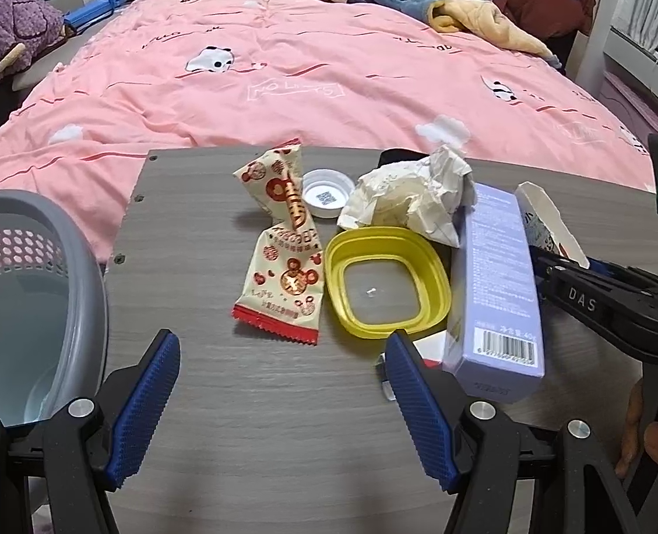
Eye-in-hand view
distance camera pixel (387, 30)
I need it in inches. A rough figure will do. Approx. 30 inches
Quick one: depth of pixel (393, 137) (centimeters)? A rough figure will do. Approx. 45 centimeters
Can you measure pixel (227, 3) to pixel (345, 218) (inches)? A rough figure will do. Approx. 40 inches
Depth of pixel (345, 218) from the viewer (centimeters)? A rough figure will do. Approx. 23 centimeters
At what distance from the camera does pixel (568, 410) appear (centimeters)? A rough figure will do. Approx. 18 centimeters
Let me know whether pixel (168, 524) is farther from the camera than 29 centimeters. No
